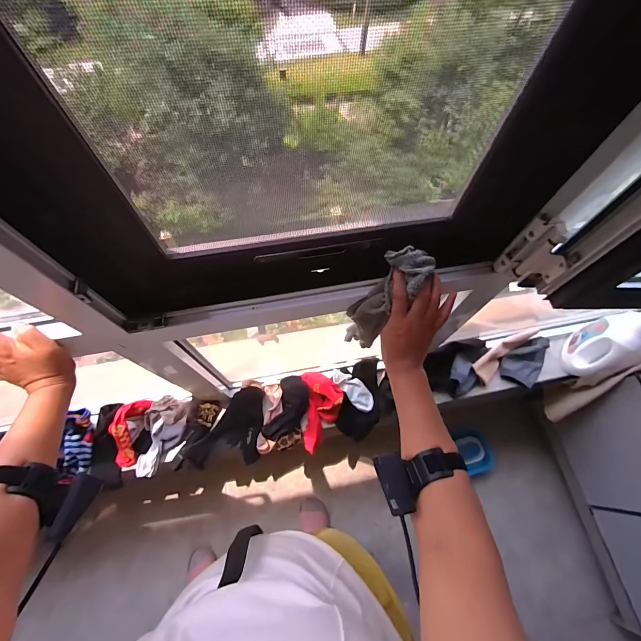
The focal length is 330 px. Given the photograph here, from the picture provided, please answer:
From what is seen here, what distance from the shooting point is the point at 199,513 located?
49.21 inches

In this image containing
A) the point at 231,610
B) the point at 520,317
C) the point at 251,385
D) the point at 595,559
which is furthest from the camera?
the point at 595,559

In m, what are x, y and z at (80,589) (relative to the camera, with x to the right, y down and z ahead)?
(-0.805, 0.906, 1.097)

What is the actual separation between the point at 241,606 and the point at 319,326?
31.03 inches

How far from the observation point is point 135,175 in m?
0.449

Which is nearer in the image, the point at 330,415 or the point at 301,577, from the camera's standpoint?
the point at 301,577

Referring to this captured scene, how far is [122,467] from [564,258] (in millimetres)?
1075

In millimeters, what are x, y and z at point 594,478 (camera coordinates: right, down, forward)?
(960, 556, 1128)

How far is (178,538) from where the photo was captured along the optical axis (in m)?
1.218

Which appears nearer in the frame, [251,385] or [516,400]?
[251,385]

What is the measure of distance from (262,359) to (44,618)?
107.3 cm

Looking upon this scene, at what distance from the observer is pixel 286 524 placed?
4.029 feet

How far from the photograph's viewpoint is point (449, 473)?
1.287 feet

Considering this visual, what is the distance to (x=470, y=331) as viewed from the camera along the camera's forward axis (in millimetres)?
1105

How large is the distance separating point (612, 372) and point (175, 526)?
5.132 ft

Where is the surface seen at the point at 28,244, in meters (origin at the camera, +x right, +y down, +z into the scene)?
(-0.275, -0.070, 0.310)

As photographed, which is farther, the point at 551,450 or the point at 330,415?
the point at 551,450

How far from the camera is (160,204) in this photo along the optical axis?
505mm

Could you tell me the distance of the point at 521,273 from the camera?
0.491 metres

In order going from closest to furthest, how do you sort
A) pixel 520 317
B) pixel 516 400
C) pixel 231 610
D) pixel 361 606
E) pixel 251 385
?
pixel 231 610
pixel 361 606
pixel 251 385
pixel 520 317
pixel 516 400

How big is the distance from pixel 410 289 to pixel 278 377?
0.619 metres

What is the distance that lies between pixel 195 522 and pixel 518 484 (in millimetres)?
1335

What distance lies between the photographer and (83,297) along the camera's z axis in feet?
1.184
